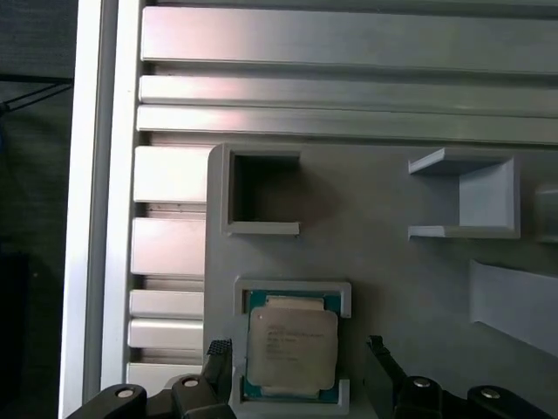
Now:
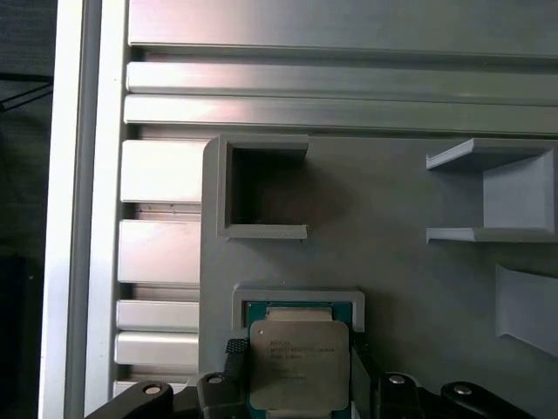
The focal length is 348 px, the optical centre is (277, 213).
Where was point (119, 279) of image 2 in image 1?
[132, 271]
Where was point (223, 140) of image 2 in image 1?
[226, 147]
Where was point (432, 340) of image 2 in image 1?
[413, 327]
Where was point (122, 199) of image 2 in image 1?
[135, 199]
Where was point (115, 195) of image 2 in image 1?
[129, 196]
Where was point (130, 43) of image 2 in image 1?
[142, 58]
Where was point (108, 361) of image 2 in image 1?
[122, 346]
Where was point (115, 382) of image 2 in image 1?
[128, 364]
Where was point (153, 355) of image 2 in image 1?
[163, 340]
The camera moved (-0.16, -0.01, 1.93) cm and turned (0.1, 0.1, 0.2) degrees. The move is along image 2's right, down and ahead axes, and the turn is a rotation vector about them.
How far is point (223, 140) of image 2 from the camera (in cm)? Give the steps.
Match in image 1: (226, 147)
Lens distortion: small
Without the rotation = (226, 147) rotated by (-0.1, -0.1, -0.2) degrees = (225, 148)
Disparity in y = 148 − 140 = 8 px, too small to triangulate
Estimated depth ≈ 12.8 cm
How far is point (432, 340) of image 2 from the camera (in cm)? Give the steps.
Match in image 1: (413, 327)
Lens distortion: small
Without the rotation = (413, 327) rotated by (-0.1, -0.1, -0.2) degrees = (413, 327)
Disparity in x = 413 − 432 = -19 px
Pixels from centre = 413 − 277 = 136 px
Depth = (focal length × move right − pixels from centre × move ahead) / disparity = (348 × (-0.16) − 136 × 1.93) / (-19) = (-55.68 − 262.48) / (-19) = -318.16 / (-19) = 16.7 cm
